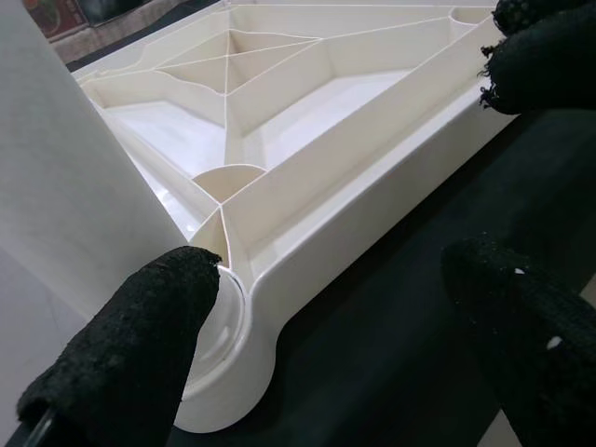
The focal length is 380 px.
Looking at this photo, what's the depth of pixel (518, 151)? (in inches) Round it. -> Approx. 8 in.
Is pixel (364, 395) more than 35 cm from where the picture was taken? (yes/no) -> No.
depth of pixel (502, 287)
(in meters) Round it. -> Approx. 0.08 m.
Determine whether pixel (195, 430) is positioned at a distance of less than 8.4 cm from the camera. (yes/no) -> No.
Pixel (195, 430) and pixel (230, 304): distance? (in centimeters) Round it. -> Approx. 5 cm.
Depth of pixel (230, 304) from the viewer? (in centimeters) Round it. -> Approx. 11 cm.
